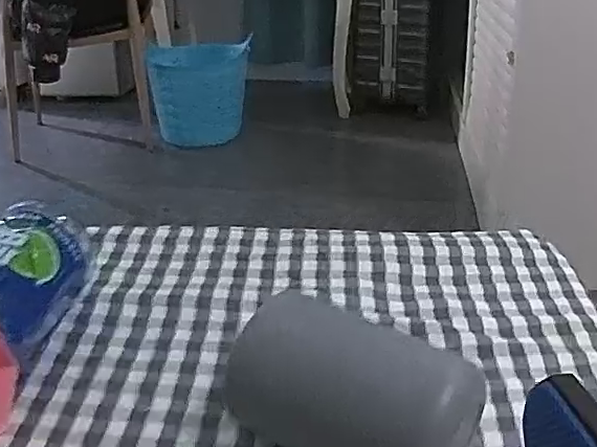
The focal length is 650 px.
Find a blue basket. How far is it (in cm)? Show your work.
Pixel: (197, 85)
Opposite edges: (198, 45), (206, 145)
Size in pixels = sqrt((206 - 198)^2 + (145 - 45)^2) = 100 px
True size ≈ 33.8 cm
Depth = focal length * true size / size in pixels = 650 * 33.8 / 100 = 219.7 cm
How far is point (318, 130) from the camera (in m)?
2.28
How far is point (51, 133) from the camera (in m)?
2.33
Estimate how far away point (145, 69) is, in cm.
204.1
